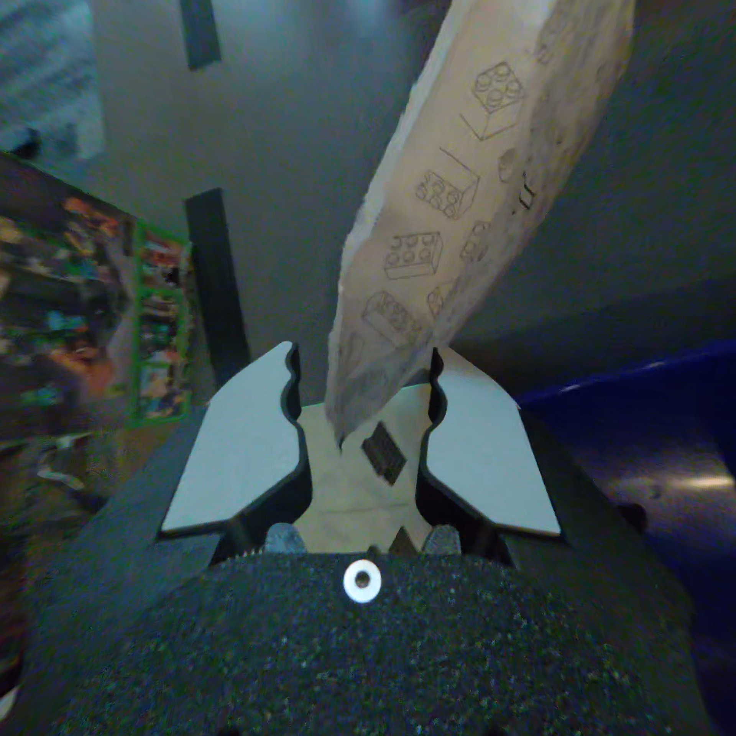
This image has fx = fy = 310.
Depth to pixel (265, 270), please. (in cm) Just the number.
31.6

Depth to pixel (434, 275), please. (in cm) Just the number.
10.6

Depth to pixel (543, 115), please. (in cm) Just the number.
9.7

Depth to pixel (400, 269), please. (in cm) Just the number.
10.2

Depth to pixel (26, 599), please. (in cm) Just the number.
127.1

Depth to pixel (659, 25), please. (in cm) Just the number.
24.3

